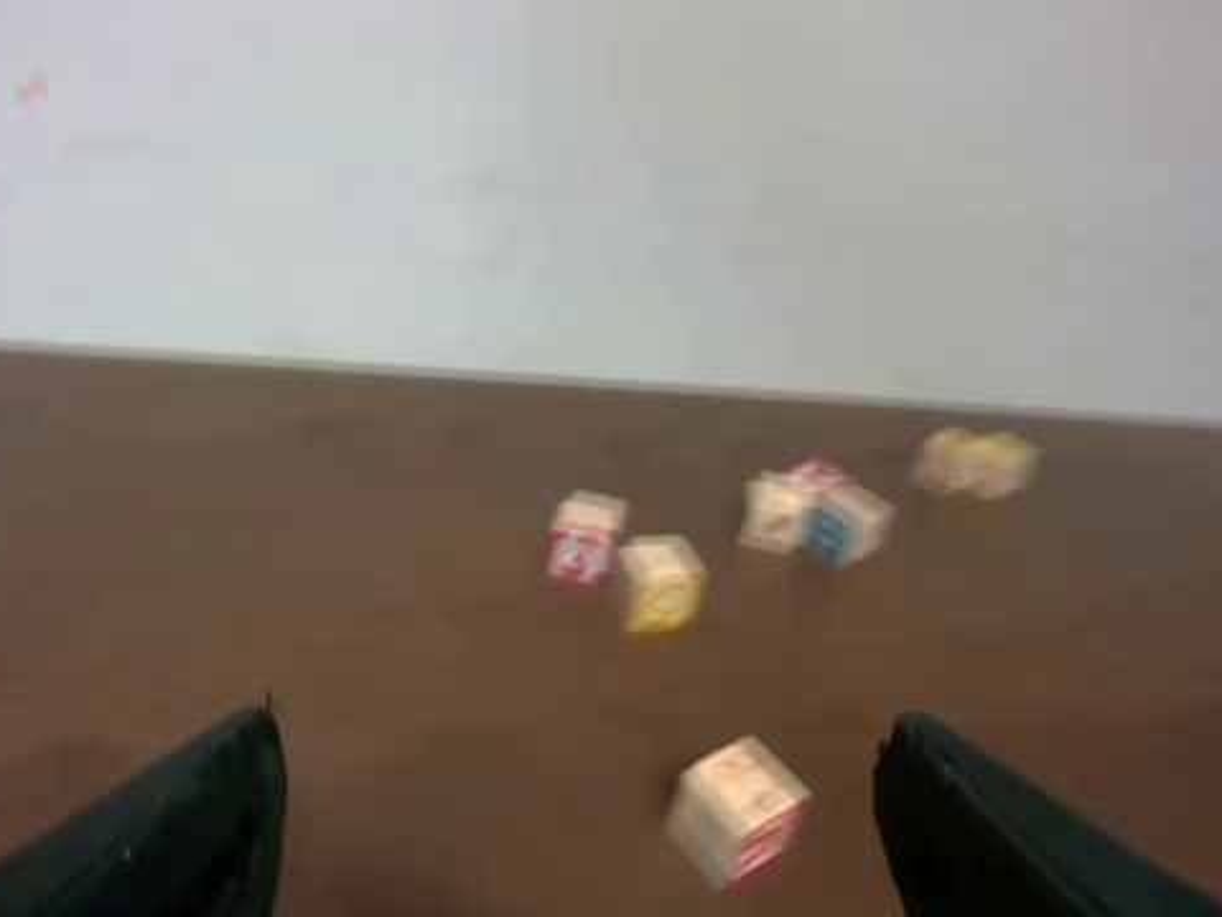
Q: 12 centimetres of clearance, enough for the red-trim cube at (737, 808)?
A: yes
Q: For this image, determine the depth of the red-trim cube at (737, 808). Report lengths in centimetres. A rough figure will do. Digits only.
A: 27
